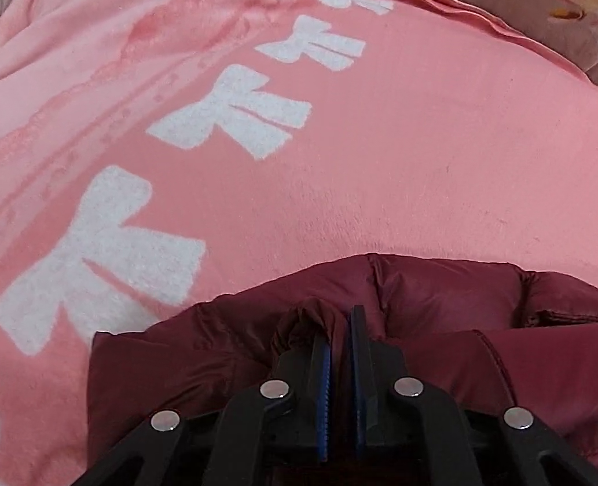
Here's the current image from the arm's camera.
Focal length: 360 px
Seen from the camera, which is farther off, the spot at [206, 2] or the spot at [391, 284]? the spot at [206, 2]
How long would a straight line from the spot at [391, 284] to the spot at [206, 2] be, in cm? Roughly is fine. 34 cm
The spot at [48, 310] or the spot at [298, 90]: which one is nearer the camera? the spot at [48, 310]
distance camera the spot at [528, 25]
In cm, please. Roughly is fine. 37 cm
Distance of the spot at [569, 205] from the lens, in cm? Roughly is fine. 23 cm
